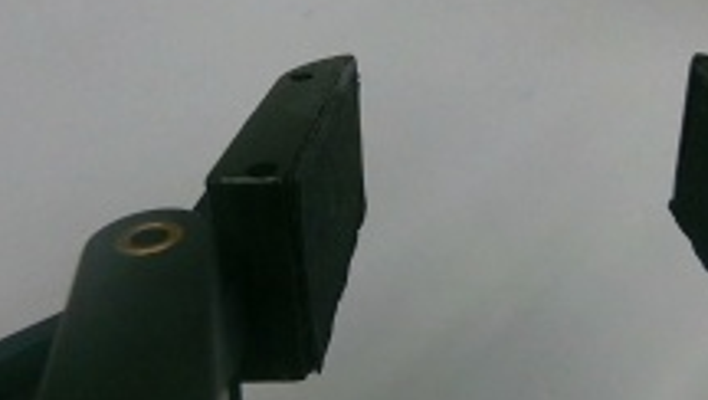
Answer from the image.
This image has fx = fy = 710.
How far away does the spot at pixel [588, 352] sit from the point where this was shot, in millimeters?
Looks like 151 mm.
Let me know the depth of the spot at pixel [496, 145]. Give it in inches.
The spot at pixel [496, 145] sits about 7 in away.
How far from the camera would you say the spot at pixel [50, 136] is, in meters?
It's about 0.18 m away.
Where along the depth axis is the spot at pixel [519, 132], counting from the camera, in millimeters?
It's 178 mm away.
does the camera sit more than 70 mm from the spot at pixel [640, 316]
yes
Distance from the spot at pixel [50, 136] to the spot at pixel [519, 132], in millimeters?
I get 111 mm.
